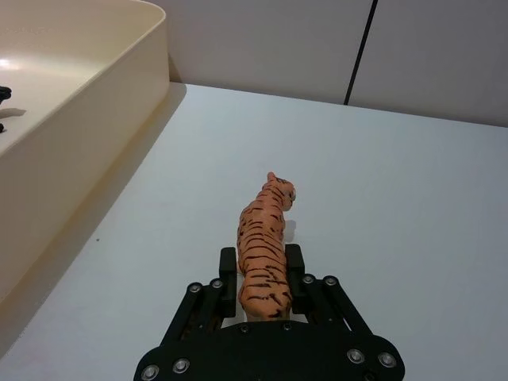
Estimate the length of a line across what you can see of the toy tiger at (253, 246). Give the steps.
Physical size ≈ 2.5 cm
Edge pixels: (236, 246), (284, 248)
Size in the image = √((284 − 236)² + (248 − 246)²) = 48 px
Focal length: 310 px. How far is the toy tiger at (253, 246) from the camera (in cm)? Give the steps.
Distance = focal length × physical size / size in the image = 310 × 2.5 / 48 = 16.1 cm
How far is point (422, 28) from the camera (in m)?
0.313
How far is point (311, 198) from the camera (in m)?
0.261
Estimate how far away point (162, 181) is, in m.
0.255
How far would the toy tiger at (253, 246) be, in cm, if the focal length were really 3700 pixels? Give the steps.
Distance = focal length × physical size / size in the image = 3700 × 2.5 / 48 = 192.7 cm
